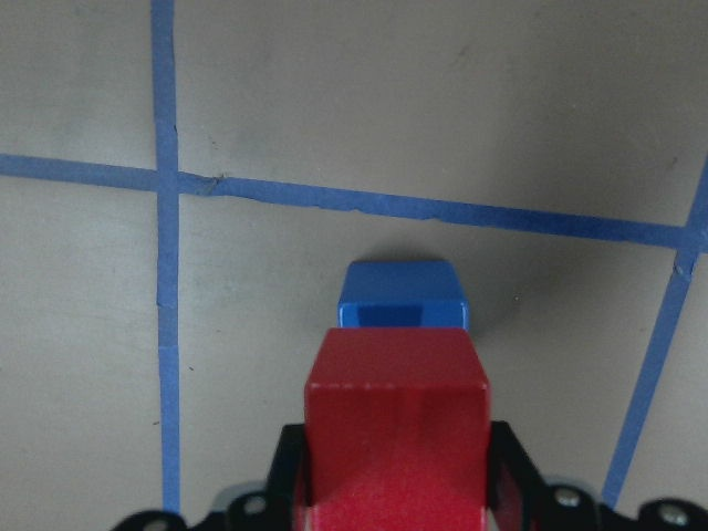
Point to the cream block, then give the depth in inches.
Can't see any cream block
What distance is the spot at pixel 157,259 from the camera at (inches)?
9.7
Which is nearer to us in this shot, the spot at pixel 341,453 or the spot at pixel 126,35?
spot at pixel 341,453
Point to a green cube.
No green cube in this image
Can you tell how far the blue block is from the camera (inches)?
7.9
